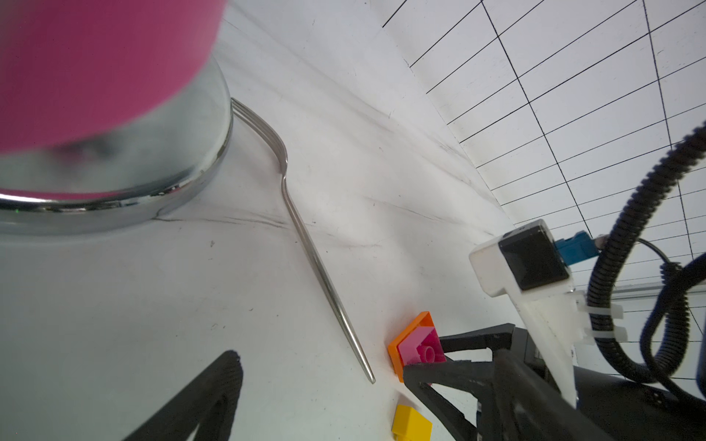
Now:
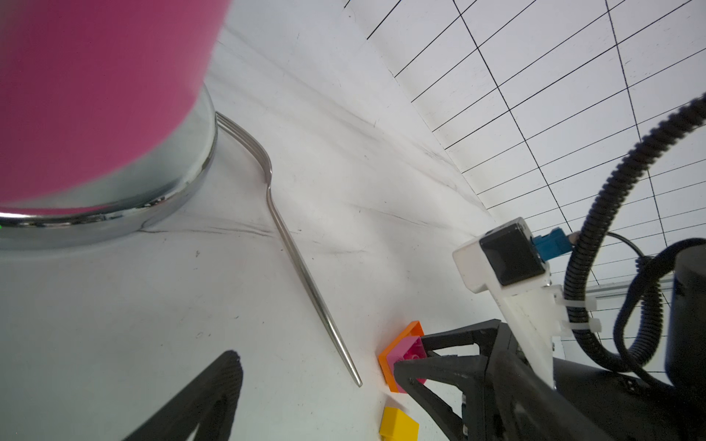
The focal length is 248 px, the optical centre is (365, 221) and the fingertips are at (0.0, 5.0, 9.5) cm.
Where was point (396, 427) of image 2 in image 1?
[409, 426]
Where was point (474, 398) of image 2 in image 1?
[490, 406]
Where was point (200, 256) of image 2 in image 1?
[215, 246]
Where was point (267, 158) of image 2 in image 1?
[283, 147]
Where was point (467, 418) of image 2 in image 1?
[481, 426]
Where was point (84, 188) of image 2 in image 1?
[98, 172]
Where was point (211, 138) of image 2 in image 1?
[227, 125]
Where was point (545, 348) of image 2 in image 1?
[566, 356]
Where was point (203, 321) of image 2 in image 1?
[218, 312]
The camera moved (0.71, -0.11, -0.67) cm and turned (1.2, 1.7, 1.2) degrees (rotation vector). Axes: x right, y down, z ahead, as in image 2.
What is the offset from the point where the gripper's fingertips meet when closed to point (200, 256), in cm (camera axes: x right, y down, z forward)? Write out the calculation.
Same point in image 1: (215, 246)
Lens distortion: small
Without the rotation = (215, 246) rotated by (-1.2, -1.7, -1.2) degrees = (205, 255)
Shift in x = 205 - 200 = 5 px, too small to triangulate
Depth by eye ≈ 15.0 cm
Right of the camera = (x - centre x) * depth / focal length = (200 - 365) * 15.0 / 248 = -10.0 cm
Down from the camera = (y - centre y) * depth / focal length = (256 - 221) * 15.0 / 248 = 2.1 cm
Offset = (right, down, depth) - fingertips = (-10.0, 2.1, 15.0) - (0.0, 5.0, 9.5) = (-10.0, -2.9, 5.5) cm
If I closed now, would that point be between the fingertips? no
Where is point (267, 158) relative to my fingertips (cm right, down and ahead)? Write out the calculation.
Same point in image 1: (283, 147)
Lens distortion: small
Without the rotation = (283, 147) rotated by (-1.2, -1.7, -1.2) degrees = (274, 154)
Shift in x = 274 - 267 = 7 px, too small to triangulate
Depth by eye ≈ 18.6 cm
Right of the camera ≈ -7.3 cm
Down from the camera ≈ -4.4 cm
Offset = (right, down, depth) - fingertips = (-7.3, -4.4, 18.6) - (0.0, 5.0, 9.5) = (-7.3, -9.4, 9.1) cm
If I closed now, would that point be between the fingertips? no
